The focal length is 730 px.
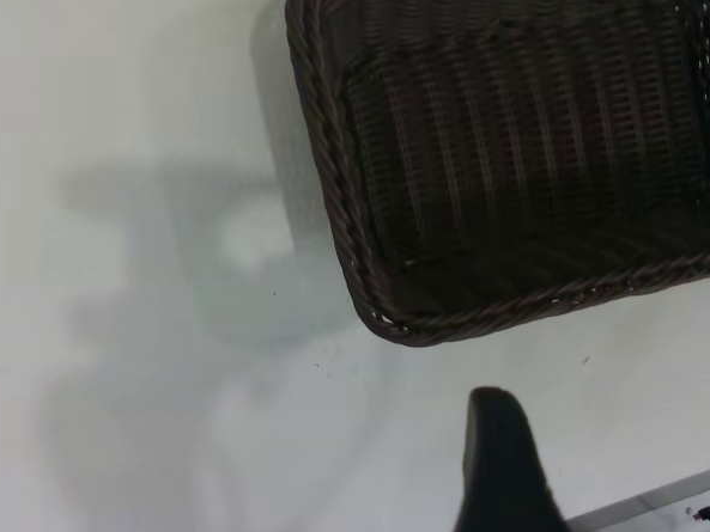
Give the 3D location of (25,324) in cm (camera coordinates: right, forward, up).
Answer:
(-19.0, 42.6, -3.4)

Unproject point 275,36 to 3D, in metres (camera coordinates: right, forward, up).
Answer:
(-0.048, 0.447, 0.139)

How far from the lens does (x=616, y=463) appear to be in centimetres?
50.7

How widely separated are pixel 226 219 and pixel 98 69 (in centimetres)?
11.1

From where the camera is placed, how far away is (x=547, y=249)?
43.8cm

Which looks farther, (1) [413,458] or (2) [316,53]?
(1) [413,458]

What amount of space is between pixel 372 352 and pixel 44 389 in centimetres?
19.7

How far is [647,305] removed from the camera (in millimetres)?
506

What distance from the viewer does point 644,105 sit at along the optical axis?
1.561 ft

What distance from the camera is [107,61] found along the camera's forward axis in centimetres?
42.8

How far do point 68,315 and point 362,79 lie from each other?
0.222 metres

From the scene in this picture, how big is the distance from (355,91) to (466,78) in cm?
7.0

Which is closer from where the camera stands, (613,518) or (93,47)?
(93,47)

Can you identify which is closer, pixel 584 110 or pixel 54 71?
pixel 54 71

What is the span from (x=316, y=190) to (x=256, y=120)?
56 mm

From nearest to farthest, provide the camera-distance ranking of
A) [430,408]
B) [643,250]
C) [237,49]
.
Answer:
[643,250] < [237,49] < [430,408]

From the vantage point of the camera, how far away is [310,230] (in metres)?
0.457

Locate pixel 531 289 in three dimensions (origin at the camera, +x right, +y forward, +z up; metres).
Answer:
(0.091, 0.378, -0.012)

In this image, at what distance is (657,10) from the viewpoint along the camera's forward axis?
46.8 cm

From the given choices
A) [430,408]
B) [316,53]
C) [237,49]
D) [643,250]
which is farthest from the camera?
[430,408]

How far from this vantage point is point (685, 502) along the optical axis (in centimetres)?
51.7

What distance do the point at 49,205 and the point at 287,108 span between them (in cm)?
15.0

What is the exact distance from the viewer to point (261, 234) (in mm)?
451
